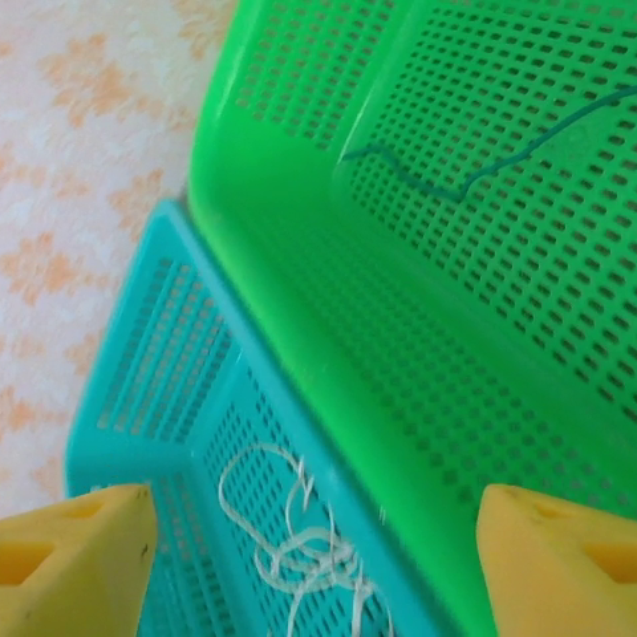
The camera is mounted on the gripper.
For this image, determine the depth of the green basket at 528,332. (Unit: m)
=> About 0.234 m.
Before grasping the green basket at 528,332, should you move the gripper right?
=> Yes.
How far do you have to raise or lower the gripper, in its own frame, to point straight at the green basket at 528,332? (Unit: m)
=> In the gripper frame, the vertical correction needed to align with the green basket at 528,332 is 0.037 m down.
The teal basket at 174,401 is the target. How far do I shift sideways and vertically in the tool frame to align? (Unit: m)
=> The in-plane displacement from the gripper axis to the teal basket at 174,401 amounts to 0.118 m left and 0.184 m down.
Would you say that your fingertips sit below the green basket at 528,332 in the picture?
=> Yes.
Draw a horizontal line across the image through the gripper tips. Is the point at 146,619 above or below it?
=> In the image, the point at 146,619 is below the gripper tips.
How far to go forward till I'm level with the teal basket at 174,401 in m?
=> 0.291 m or so.
